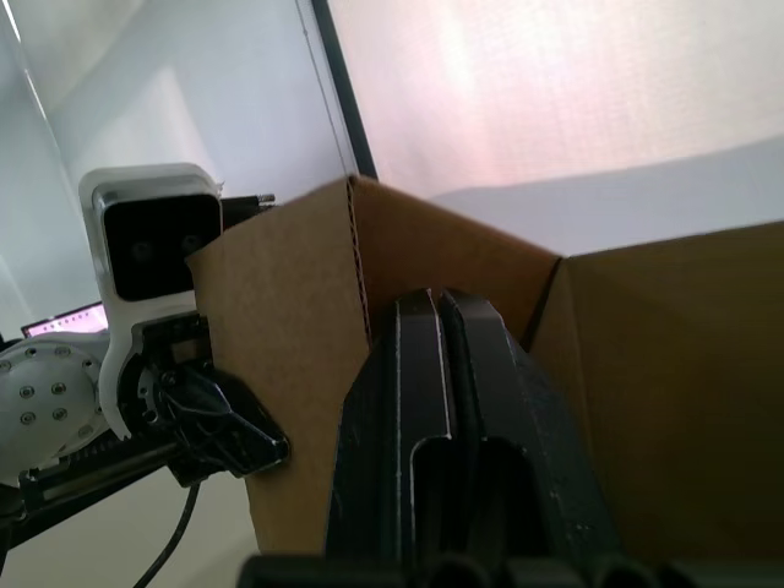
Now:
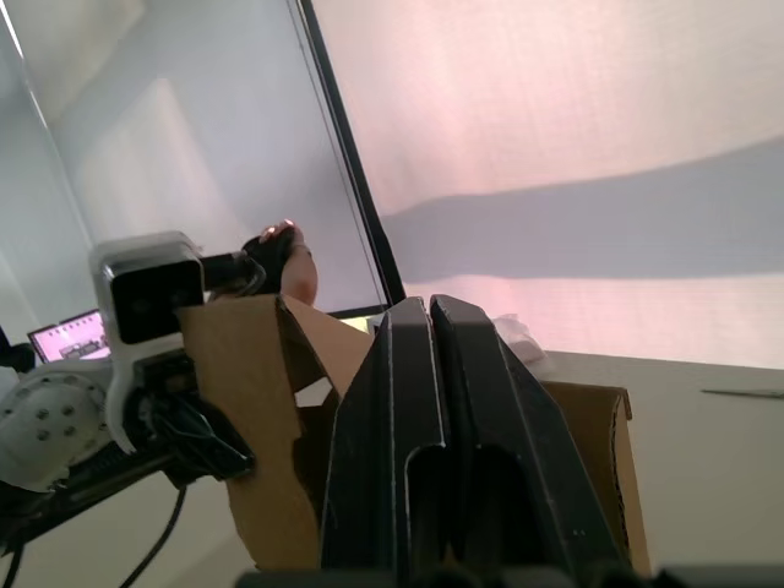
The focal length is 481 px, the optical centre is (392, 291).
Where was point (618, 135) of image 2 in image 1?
[649, 123]
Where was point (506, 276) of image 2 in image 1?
hidden
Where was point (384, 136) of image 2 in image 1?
[396, 126]
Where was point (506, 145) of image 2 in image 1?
[527, 134]
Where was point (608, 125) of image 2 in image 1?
[639, 112]
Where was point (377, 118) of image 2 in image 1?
[390, 107]
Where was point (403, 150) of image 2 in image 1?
[417, 140]
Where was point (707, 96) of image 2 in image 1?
[751, 78]
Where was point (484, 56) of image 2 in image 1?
[506, 41]
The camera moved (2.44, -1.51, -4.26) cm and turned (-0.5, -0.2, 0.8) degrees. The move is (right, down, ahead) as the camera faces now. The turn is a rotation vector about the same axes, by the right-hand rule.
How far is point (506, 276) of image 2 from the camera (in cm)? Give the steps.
Same point in image 1: hidden, so can't triangulate
Depth by eye ~ 88.6 cm
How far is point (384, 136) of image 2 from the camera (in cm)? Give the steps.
Same point in image 1: (396, 126)
Lens distortion: small
With the camera's turn undone = (396, 126) rotated by (0.5, 0.2, -0.8) degrees = (395, 121)
Disparity in y = 121 - 136 = -15 px
Pixels from centre = 121 - 291 = -170 px
Depth = (focal length * move down - pixels from centre * move ahead) / disparity = (481 * (-1.51) - (-170) * (-4.26)) / (-15) = (-726.31 - 724.2) / (-15) = -1450.51 / (-15) = 96.7 cm
